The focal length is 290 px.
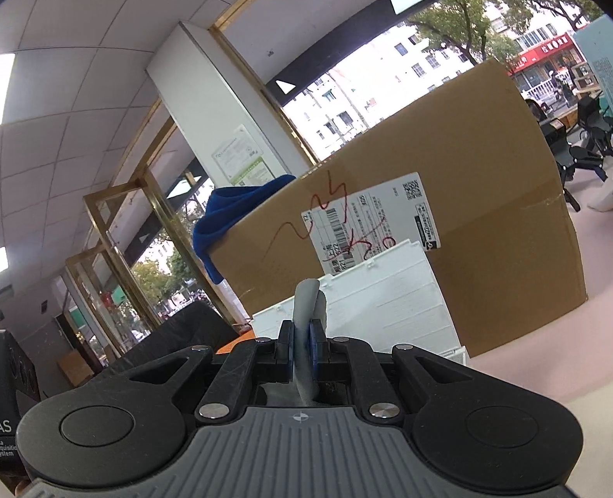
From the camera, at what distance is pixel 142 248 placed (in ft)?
13.02

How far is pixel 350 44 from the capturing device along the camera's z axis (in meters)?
2.89

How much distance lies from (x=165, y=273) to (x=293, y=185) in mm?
3848

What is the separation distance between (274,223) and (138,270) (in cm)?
441.8

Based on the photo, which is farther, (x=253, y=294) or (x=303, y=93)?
(x=303, y=93)

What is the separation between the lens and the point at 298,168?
1.74m

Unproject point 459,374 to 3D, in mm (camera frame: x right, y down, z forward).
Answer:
(44, 35, 68)

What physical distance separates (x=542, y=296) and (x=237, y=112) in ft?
5.70

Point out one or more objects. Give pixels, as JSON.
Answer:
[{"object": "narrow strip", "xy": [307, 304]}, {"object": "pale pink bench", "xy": [558, 347]}]

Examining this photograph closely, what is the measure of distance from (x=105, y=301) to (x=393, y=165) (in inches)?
165.67

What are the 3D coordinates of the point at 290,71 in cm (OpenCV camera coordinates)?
(-18.5, -229.6, 324.0)

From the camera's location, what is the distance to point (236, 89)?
62.80 inches

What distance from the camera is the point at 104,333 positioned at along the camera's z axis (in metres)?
3.12

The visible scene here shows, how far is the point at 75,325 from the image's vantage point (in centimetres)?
414.8

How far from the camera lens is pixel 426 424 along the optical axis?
48mm

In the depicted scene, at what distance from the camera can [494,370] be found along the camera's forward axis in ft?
0.82

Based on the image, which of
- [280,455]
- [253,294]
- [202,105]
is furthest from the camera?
[202,105]

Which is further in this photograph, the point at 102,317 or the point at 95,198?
the point at 102,317
